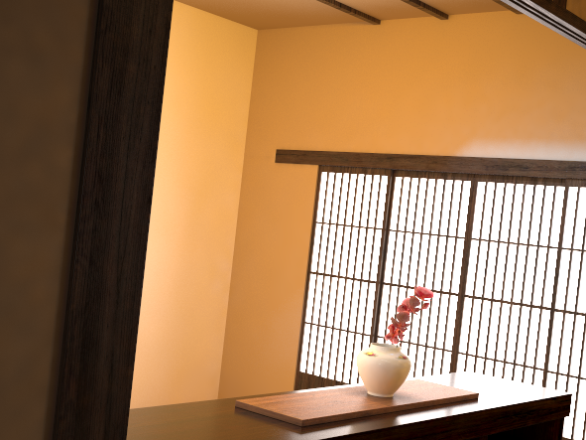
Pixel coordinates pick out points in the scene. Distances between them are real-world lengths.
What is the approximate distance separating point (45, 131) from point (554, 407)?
242 centimetres

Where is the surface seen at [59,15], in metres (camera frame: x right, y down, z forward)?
(-0.46, -0.41, 1.78)

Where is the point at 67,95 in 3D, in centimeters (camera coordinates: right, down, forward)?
(-45, -25, 181)

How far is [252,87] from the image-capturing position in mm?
7156

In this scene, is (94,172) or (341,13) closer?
(94,172)

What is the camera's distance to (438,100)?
19.6 feet

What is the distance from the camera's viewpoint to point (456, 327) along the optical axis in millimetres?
5785

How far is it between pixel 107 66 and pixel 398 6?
4.34 meters

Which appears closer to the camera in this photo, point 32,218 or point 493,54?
point 32,218

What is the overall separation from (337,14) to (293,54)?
66 cm

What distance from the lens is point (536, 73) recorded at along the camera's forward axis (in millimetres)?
5497

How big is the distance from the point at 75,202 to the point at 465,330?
6.48 m

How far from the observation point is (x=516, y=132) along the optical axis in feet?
18.2

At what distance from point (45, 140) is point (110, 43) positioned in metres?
0.25

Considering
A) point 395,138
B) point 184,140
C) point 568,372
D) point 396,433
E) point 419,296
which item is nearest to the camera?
point 396,433

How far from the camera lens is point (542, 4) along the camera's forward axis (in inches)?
129

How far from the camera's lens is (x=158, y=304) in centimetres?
661

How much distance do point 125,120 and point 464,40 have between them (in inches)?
171

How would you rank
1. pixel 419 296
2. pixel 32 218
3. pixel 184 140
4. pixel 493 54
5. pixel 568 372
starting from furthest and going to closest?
pixel 184 140, pixel 493 54, pixel 568 372, pixel 419 296, pixel 32 218

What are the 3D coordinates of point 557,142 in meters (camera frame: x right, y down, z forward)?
(1.63, -0.48, 5.37)

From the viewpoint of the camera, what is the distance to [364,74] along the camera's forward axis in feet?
21.0

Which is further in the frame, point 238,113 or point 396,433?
point 238,113

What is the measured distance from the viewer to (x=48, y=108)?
1778 millimetres
